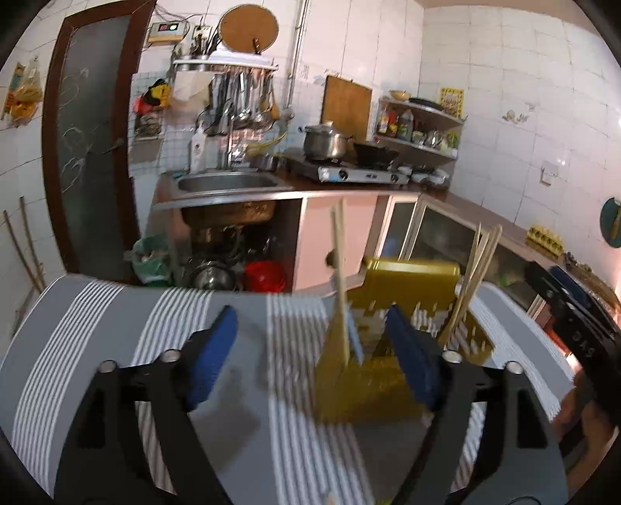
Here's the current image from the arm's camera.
**Question:** Depth of the point at column 495, row 333 from the viewer?
A) 333 mm
B) 236 mm
**Answer:** A

**Question:** How far from the camera would you say the point at column 284, row 154 is?
A) 1393 mm
B) 2996 mm
**Answer:** A

**Question:** Let me check the distance from the point at column 255, row 312 to the point at column 284, row 154.
A) 234 mm
B) 410 mm
C) 716 mm
D) 1252 mm
**Answer:** D

**Question:** depth check: the point at column 448, row 221 beyond the point at column 331, row 401?
A) Yes
B) No
**Answer:** A

**Question:** From this vantage point, how far off is the point at column 255, row 312?
A) 113 mm
B) 66 mm
C) 337 mm
D) 195 mm
**Answer:** C

